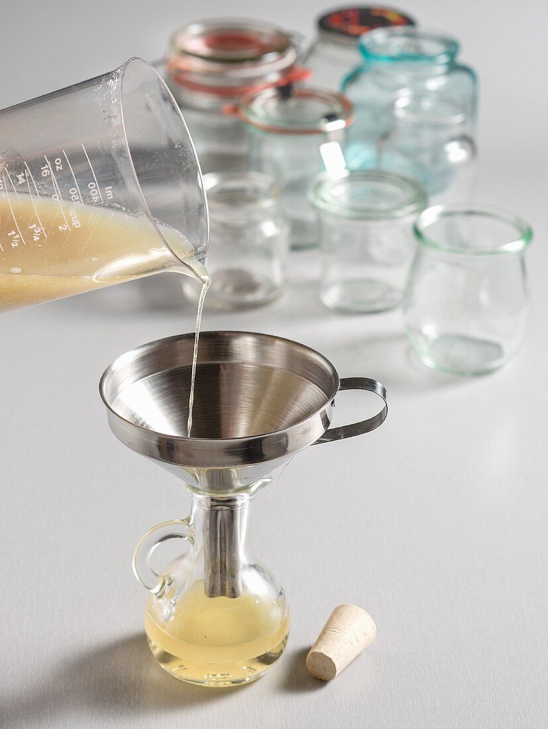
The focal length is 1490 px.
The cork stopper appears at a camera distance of 0.747 m.
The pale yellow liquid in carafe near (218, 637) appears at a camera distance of 0.729 m.
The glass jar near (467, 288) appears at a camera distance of 1.026 m.
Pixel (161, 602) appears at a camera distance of 0.746 m.
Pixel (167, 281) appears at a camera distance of 1.137 m.
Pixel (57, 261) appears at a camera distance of 0.720 m.
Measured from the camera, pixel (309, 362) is 0.719 m away.
